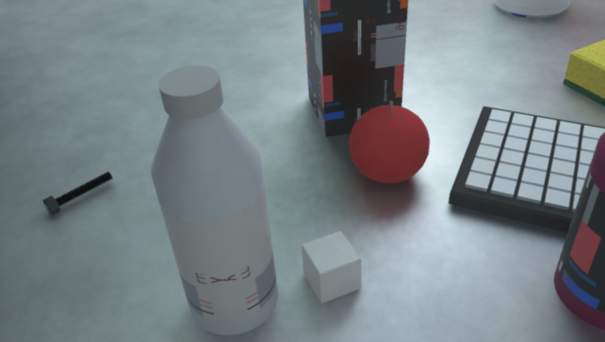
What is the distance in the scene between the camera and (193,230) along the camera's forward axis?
12.02 inches

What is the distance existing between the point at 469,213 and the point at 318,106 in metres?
0.173

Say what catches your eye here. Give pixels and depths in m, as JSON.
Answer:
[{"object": "bottle", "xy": [214, 205], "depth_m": 0.294}]

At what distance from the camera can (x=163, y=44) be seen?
0.693 m

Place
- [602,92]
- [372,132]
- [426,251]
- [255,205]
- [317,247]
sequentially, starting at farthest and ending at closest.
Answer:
[602,92], [372,132], [426,251], [317,247], [255,205]

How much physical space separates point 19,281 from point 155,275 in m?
0.098

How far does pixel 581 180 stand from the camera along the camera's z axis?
432 mm

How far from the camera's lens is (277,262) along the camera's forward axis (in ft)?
1.337

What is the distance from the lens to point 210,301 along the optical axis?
34.3 centimetres

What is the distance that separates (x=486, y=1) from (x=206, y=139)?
570 millimetres

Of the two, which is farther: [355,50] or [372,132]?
[355,50]

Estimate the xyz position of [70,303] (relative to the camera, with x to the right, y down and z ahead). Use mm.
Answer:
(-158, 90, 390)

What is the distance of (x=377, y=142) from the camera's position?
43.2 centimetres

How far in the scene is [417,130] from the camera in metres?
0.437

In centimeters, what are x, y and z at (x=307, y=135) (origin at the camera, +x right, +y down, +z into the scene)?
(0.4, -3.2, 52.7)

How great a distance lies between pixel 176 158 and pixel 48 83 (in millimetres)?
419

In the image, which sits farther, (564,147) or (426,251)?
(564,147)

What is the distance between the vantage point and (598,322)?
1.143ft
